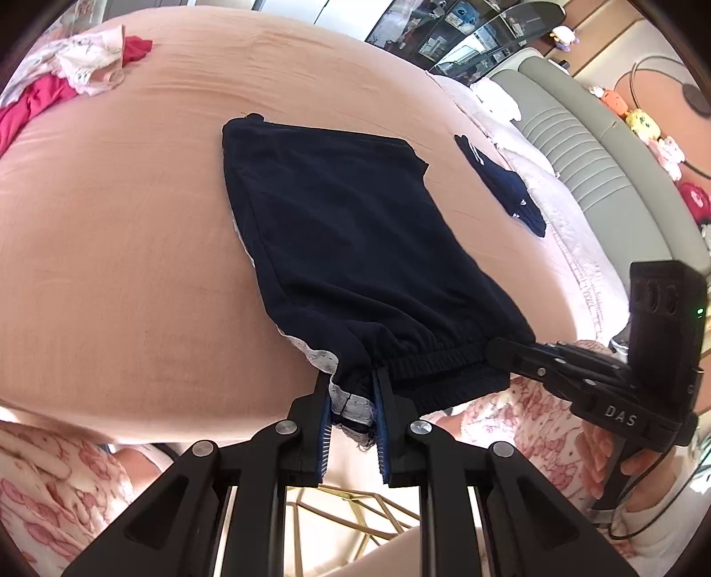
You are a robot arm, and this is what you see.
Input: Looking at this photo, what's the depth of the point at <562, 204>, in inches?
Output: About 25.7in
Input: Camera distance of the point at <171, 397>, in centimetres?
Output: About 12.5cm
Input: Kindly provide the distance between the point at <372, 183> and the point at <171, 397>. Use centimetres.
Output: About 23.1cm
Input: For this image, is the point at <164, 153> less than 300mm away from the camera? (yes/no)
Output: Yes
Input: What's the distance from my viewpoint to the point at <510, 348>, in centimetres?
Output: About 15.7cm
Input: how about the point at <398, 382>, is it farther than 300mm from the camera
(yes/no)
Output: No
